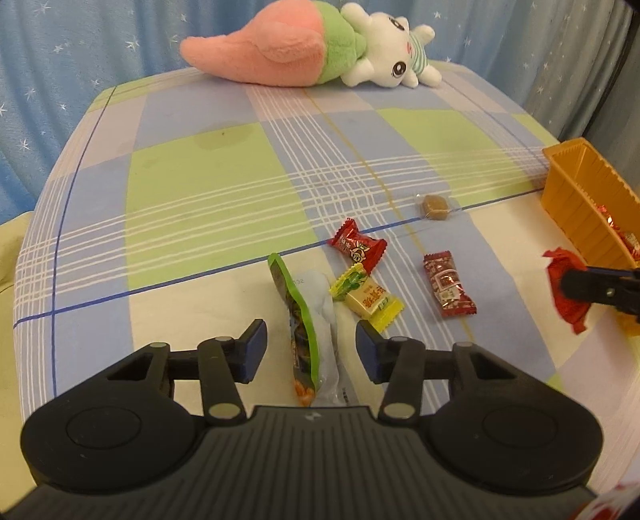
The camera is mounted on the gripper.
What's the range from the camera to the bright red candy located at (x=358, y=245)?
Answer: The depth is 20.3 centimetres.
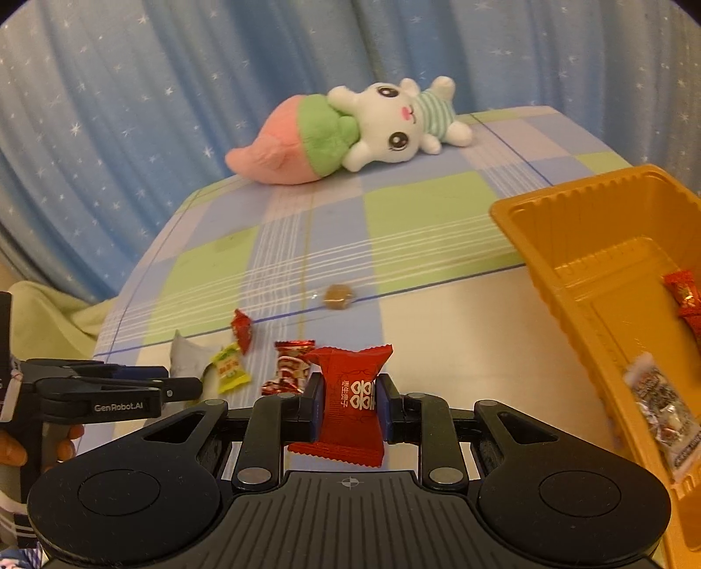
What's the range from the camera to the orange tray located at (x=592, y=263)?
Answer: The depth is 22.8 centimetres.
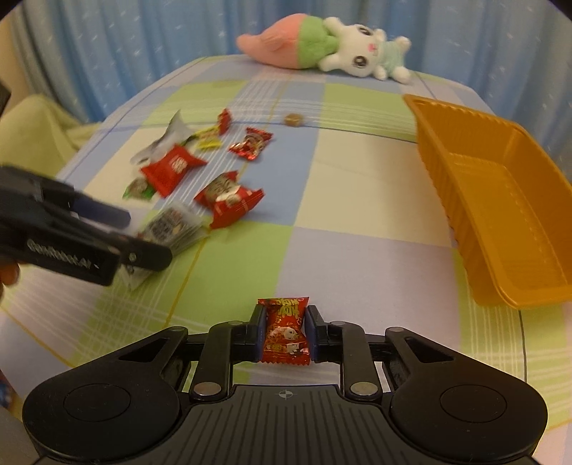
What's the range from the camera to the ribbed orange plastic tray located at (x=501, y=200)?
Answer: The depth is 24.4 centimetres.
